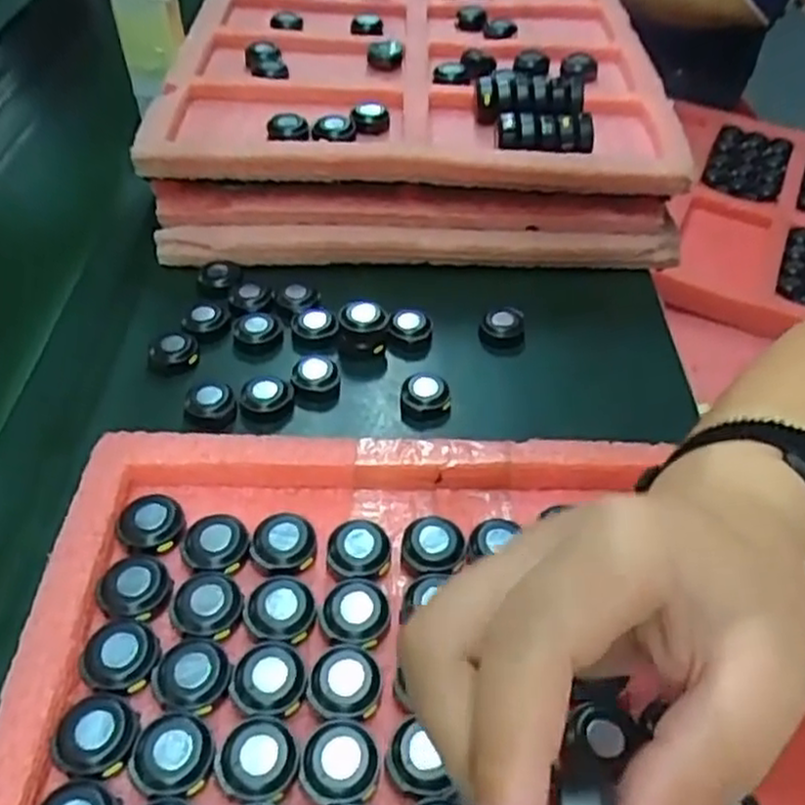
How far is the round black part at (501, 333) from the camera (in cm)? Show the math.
Edge pixels: (501, 307), (501, 354)
True size ≈ 3.1 cm
Size in the image = 354 − 307 = 47 px
Focal length ≈ 750 px
Distance = focal length × true size ÷ size in the image = 750 × 3.1 ÷ 47 = 49.5 cm
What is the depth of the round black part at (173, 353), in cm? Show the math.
Edge pixels: (148, 353), (199, 353)
True size ≈ 3.1 cm
Size in the image = 199 − 148 = 51 px
Distance = focal length × true size ÷ size in the image = 750 × 3.1 ÷ 51 = 45.6 cm
